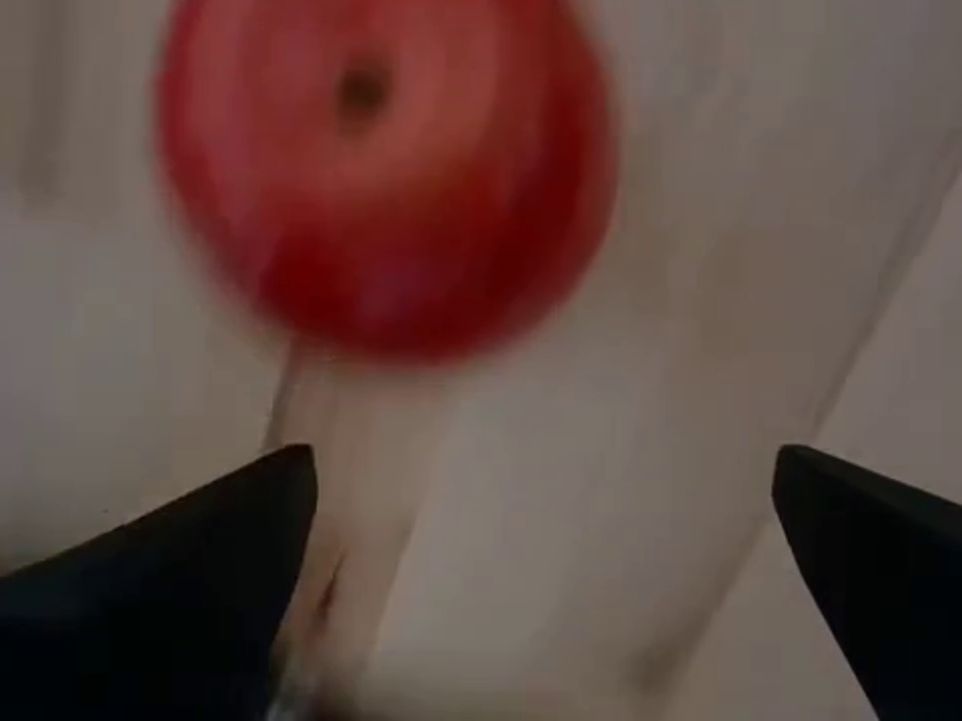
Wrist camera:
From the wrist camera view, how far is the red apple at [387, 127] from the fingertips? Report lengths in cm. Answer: 9.2
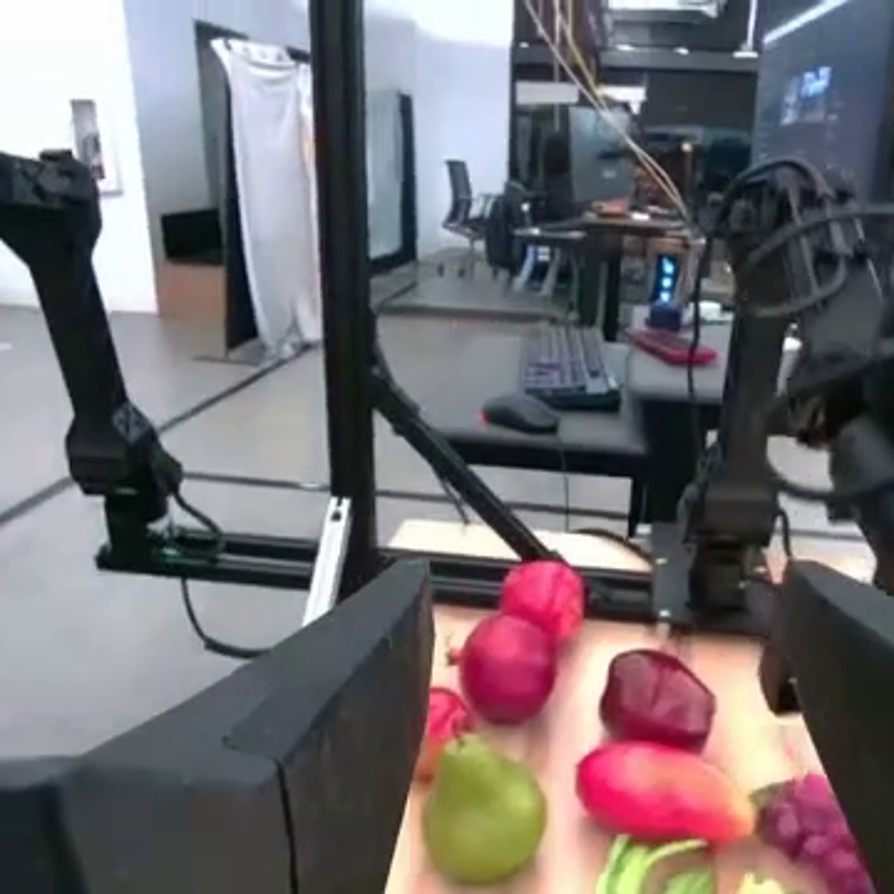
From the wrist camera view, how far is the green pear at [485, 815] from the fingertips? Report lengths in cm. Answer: 42.6
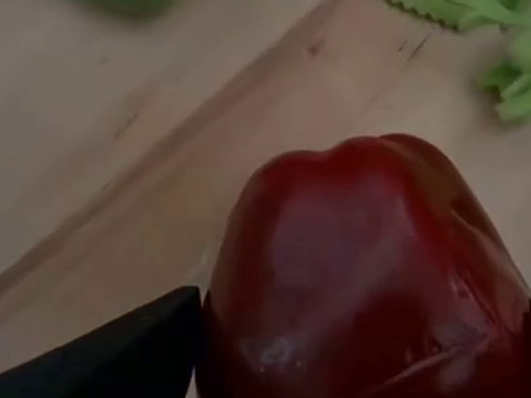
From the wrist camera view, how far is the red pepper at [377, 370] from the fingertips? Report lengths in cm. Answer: 3.0
